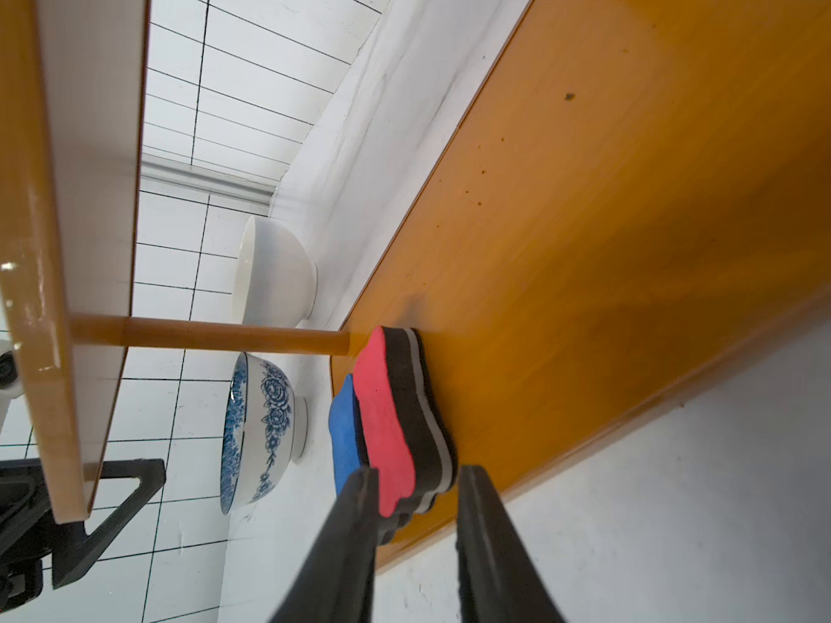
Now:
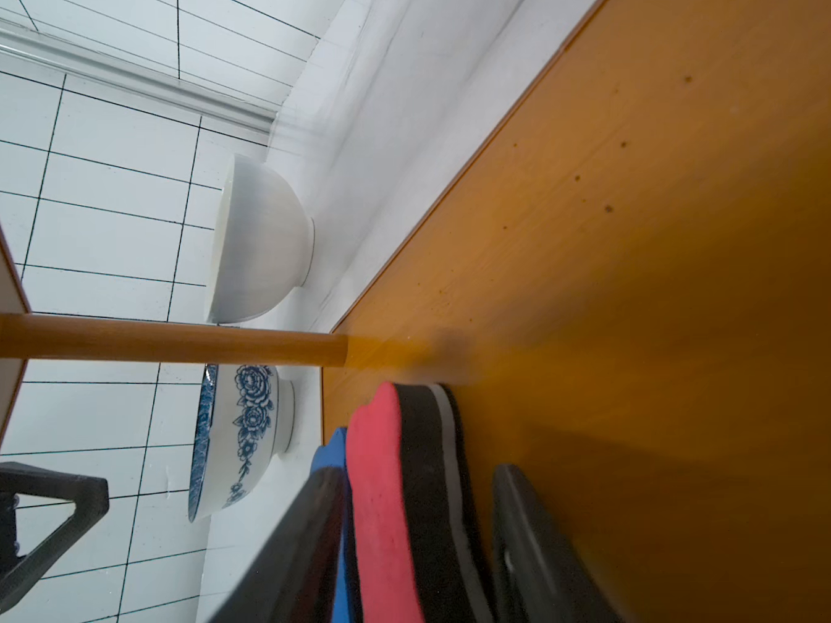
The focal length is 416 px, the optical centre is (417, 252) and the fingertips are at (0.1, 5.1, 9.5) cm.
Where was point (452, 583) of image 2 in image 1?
[418, 419]
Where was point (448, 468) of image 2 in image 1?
[415, 366]
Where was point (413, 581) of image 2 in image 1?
[399, 430]
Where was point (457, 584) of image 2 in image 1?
[421, 419]
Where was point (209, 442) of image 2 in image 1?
[243, 436]
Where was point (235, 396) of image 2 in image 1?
[262, 399]
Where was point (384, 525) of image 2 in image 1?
[380, 407]
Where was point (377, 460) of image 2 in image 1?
[373, 371]
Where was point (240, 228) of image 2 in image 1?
[260, 268]
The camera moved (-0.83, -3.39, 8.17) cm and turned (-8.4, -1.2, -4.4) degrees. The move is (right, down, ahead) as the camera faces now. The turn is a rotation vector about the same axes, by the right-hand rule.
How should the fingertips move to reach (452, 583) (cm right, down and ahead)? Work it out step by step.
In image 1: (418, 419)
Lens distortion: small
Corrected for the turn = (418, 419) rotated by (8.4, 1.2, 4.4) degrees = (417, 352)
Disparity in y = 352 − 583 = -231 px
Pixels from centre = 352 − 252 = 100 px
Depth = (focal length × move down − pixels from centre × move ahead) / disparity = (416 × (-3.39) − 100 × 8.17) / (-231) = (-1410.24 − 817) / (-231) = -2227.24 / (-231) = 9.6 cm
Right of the camera ≈ 0.8 cm
Down from the camera ≈ 7.2 cm
Offset = (right, down, depth) − fingertips = (0.8, 7.2, 9.6) − (0.1, 5.1, 9.5) = (0.7, 2.1, 0.1) cm
Between the fingers? no
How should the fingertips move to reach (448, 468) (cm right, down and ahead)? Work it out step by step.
In image 1: (415, 366)
Lens distortion: small
Corrected for the turn = (415, 366) rotated by (8.4, 1.2, 4.4) degrees = (417, 302)
Disparity in y = 302 − 468 = -166 px
Pixels from centre = 302 − 252 = 50 px
Depth = (focal length × move down − pixels from centre × move ahead) / disparity = (416 × (-3.39) − 50 × 8.17) / (-166) = (-1410.24 − 408.5) / (-166) = -1818.74 / (-166) = 11.0 cm
Right of the camera ≈ 0.8 cm
Down from the camera ≈ 5.3 cm
Offset = (right, down, depth) − fingertips = (0.8, 5.3, 11.0) − (0.1, 5.1, 9.5) = (0.7, 0.2, 1.5) cm
Between the fingers? maybe
